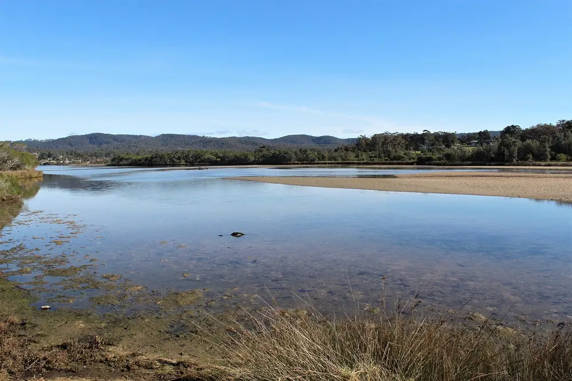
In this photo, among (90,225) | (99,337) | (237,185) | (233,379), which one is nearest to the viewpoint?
(233,379)

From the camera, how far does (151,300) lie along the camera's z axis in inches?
297

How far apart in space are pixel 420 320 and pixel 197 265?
5.60m

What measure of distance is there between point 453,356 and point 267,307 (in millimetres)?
3688

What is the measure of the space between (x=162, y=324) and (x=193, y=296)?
140 cm

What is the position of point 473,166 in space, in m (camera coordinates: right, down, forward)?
(31.43, -3.97, 71.44)

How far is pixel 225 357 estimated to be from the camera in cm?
423

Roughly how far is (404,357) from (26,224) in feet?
55.5

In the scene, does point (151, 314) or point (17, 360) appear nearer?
point (17, 360)

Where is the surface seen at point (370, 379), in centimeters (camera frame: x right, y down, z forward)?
(68, 150, 340)

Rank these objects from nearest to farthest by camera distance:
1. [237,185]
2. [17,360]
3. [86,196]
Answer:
[17,360]
[86,196]
[237,185]

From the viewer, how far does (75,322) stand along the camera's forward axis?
6367mm

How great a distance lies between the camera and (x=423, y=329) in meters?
4.48

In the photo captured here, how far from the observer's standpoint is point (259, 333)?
5.12 metres

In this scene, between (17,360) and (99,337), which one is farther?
(99,337)

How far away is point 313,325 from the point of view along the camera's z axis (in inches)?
196

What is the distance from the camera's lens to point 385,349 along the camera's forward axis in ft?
12.8

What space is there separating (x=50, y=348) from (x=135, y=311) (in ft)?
5.55

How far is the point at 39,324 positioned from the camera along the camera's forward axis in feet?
20.5

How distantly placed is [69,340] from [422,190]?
2797 cm

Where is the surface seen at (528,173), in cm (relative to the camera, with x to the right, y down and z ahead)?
(2800, -202, 4938)

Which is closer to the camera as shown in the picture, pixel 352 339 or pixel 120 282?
pixel 352 339

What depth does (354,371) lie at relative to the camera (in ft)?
11.2
